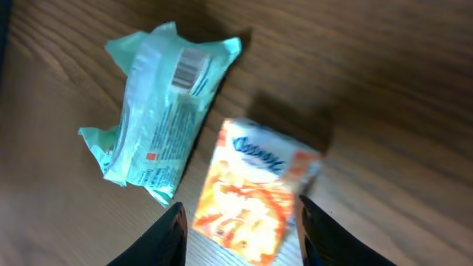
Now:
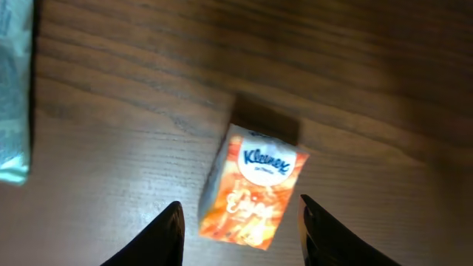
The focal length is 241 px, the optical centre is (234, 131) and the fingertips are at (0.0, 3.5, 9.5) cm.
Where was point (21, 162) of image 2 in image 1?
[171, 190]
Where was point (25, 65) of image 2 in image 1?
[201, 117]
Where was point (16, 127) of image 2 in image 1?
[177, 165]
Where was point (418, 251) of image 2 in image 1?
out of view
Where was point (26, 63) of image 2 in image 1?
[203, 116]
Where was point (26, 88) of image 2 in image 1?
[195, 135]
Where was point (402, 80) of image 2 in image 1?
out of view
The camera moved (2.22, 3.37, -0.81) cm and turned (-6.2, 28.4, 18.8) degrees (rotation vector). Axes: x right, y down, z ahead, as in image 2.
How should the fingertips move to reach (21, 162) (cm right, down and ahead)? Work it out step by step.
Match in image 1: (171, 190)
Lens distortion: small
Corrected for the turn = (171, 190) rotated by (6.2, -28.4, -18.8) degrees = (44, 220)
Parallax in y = 220 − 162 = 58 px
Pixels from centre = 220 − 131 = 89 px
Depth = (focal length × move down − pixels from centre × move ahead) / parallax = (241 × 3.37 − 89 × (-0.81)) / 58 = (812.17 − (-72.09)) / 58 = 884.26 / 58 = 15.2 cm
Right of the camera ≈ -13.6 cm
Down from the camera ≈ 2.0 cm
Offset = (right, down, depth) − fingertips = (-13.6, 2.0, 15.2) − (0.0, 3.5, 9.5) = (-13.6, -1.5, 5.7) cm
Between the fingers? no
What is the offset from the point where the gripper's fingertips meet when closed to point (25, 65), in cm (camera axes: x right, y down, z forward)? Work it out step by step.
Match in image 1: (201, 117)
Lens distortion: small
Corrected for the turn = (201, 117) rotated by (6.2, -28.4, -18.8) degrees = (50, 121)
Parallax in y = 121 − 65 = 56 px
Pixels from centre = 121 − 131 = -10 px
Depth = (focal length × move down − pixels from centre × move ahead) / parallax = (241 × 3.37 − (-10) × (-0.81)) / 56 = (812.17 − 8.1) / 56 = 804.07 / 56 = 14.4 cm
Right of the camera ≈ -12.7 cm
Down from the camera ≈ -4.0 cm
Offset = (right, down, depth) − fingertips = (-12.7, -4.0, 14.4) − (0.0, 3.5, 9.5) = (-12.7, -7.5, 4.9) cm
Between the fingers? no
